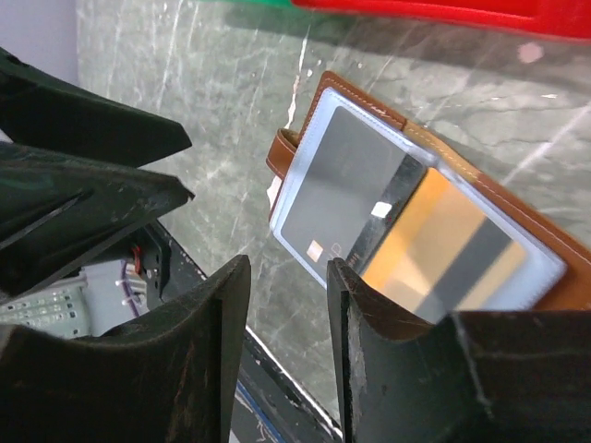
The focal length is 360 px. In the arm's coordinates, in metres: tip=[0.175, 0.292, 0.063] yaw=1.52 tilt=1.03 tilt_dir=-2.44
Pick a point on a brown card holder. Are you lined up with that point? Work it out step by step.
Brown card holder: pixel (571, 293)
Spot straight below the gripper: (362, 241)
Error right in the picture ≈ 0.084 m
Error up in the picture ≈ -0.001 m
Picture right, in the arm's axes = (cos(yaw), sin(yaw)) = (cos(1.52), sin(1.52)) = (0.051, 0.999)
Picture up, in the arm's axes = (-sin(yaw), cos(yaw)) = (-0.999, 0.051)
Move = error right * picture right + error up * picture up = 0.084 * (0.051, 0.999) + (-0.001) * (-0.999, 0.051) = (0.005, 0.084) m
Goal = tip + move = (0.175, 0.292) + (0.005, 0.084) = (0.180, 0.376) m
Distance to move = sqrt(0.005^2 + 0.084^2) = 0.084 m
Lined up (within 0.02 m)? 0.084 >= 0.02, so no
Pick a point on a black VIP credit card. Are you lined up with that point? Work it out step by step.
Black VIP credit card: pixel (362, 179)
Spot straight below the gripper: (362, 241)
Error right in the picture ≈ -0.002 m
Error up in the picture ≈ 0.030 m
Picture right, in the arm's axes = (cos(yaw), sin(yaw)) = (cos(1.52), sin(1.52)) = (0.051, 0.999)
Picture up, in the arm's axes = (-sin(yaw), cos(yaw)) = (-0.999, 0.051)
Move = error right * picture right + error up * picture up = -0.002 * (0.051, 0.999) + 0.030 * (-0.999, 0.051) = (-0.030, 0.000) m
Goal = tip + move = (0.175, 0.292) + (-0.030, 0.000) = (0.145, 0.292) m
Distance to move = sqrt((-0.030)^2 + 0.000^2) = 0.030 m
Lined up (within 0.02 m)? 0.030 >= 0.02, so no
